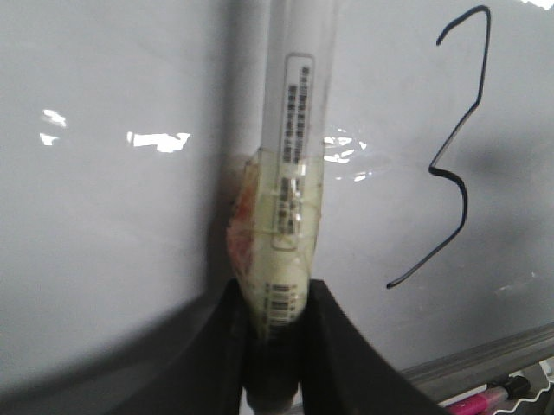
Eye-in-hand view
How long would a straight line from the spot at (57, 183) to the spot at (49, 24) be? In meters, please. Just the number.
0.03

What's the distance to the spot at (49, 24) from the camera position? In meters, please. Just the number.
0.09

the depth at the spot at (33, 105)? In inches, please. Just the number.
4

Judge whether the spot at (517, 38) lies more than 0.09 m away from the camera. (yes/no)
Yes

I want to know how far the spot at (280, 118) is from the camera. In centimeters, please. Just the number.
9

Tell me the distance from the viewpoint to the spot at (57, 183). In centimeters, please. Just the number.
10

